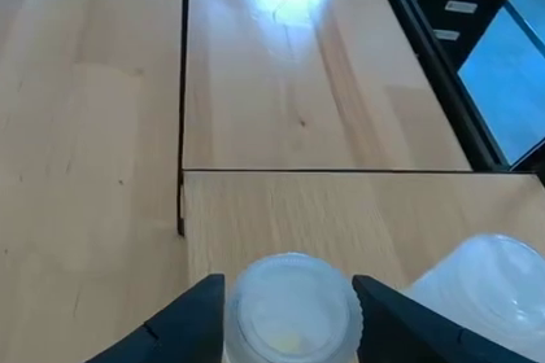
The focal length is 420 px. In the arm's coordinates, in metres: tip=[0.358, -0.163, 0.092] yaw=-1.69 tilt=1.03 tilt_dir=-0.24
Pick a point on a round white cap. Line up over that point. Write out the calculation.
Round white cap: at (284, 332)
Going straight down, the gripper lands at: (289, 298)
Gap right in the image ≈ -0.003 m
Gap up in the image ≈ -0.012 m
Image right, in the arm's axes = (cos(yaw), sin(yaw)) = (cos(-1.69), sin(-1.69)) = (-0.119, -0.993)
Image up, in the arm's axes = (-sin(yaw), cos(yaw)) = (0.993, -0.119)
Move = gap right × image right + gap up × image up = -0.003 × (-0.119, -0.993) + (-0.012) × (0.993, -0.119) = (-0.012, 0.004) m
Target = tip + move = (0.358, -0.163) + (-0.012, 0.004) = (0.346, -0.159) m
Length of the move = √((-0.012)² + 0.004²) = 0.013 m
Lined up before the move (within 0.02 m)? 0.013 < 0.02, so yes
